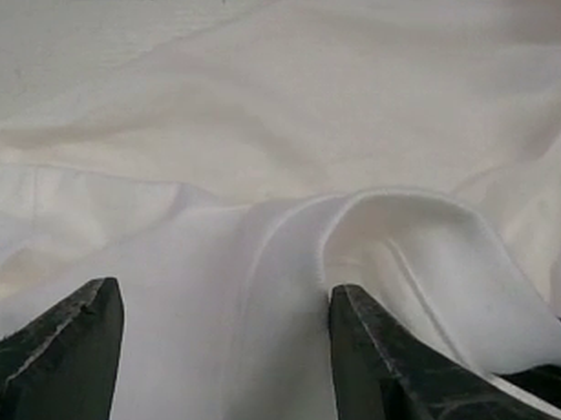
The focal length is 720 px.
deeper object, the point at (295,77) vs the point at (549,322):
the point at (295,77)
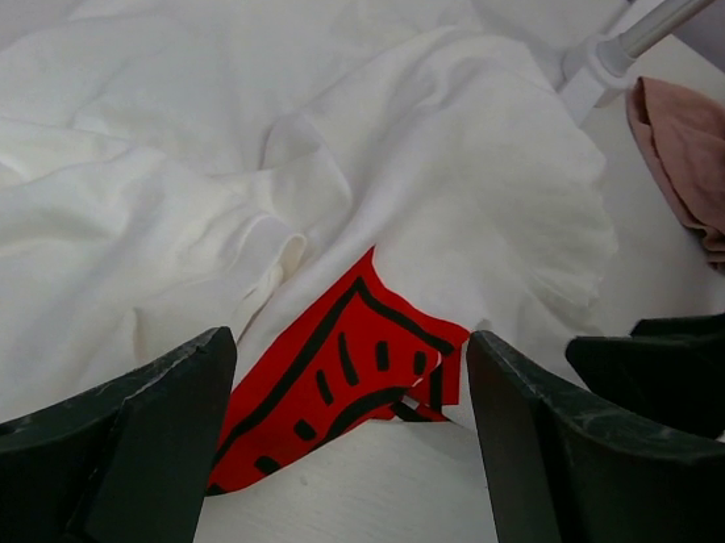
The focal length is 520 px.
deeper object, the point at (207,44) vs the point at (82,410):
the point at (207,44)
